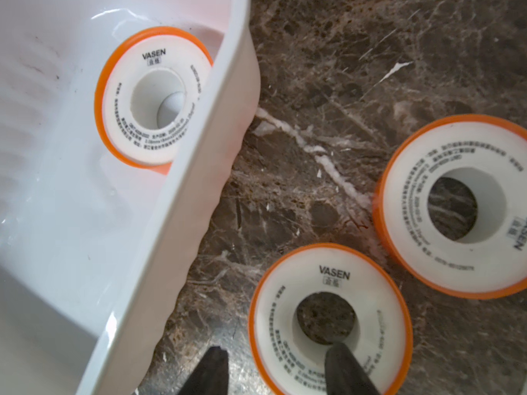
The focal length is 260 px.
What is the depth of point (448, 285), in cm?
10.9
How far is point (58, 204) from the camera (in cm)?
17.4
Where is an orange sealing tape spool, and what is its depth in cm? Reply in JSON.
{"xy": [155, 72], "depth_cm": 14.2}
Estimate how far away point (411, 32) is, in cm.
14.2
